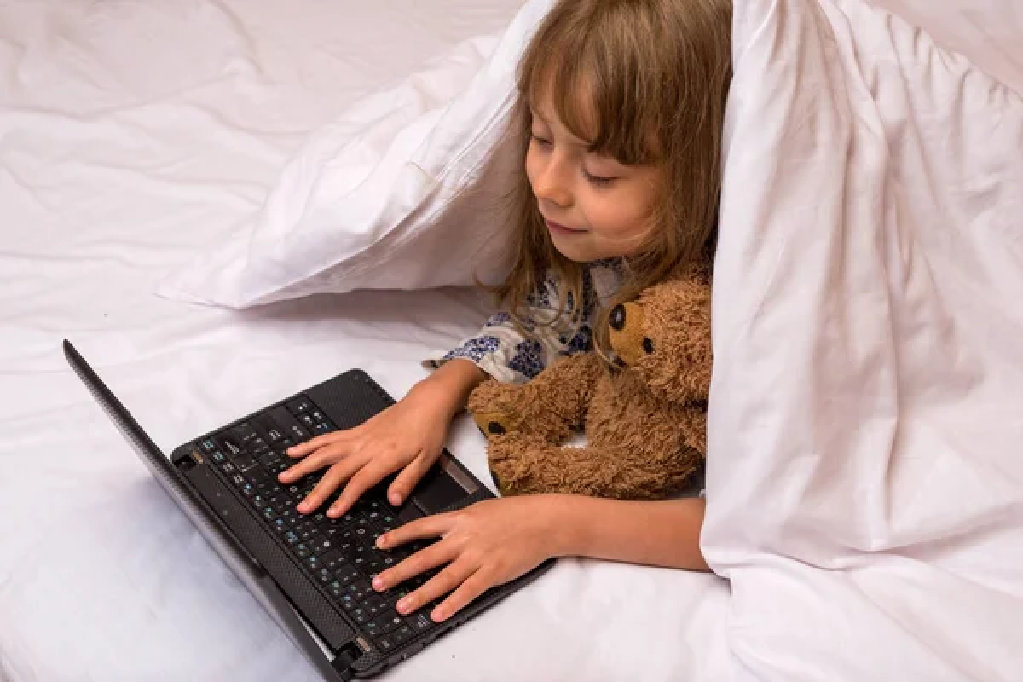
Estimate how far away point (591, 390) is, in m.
0.976
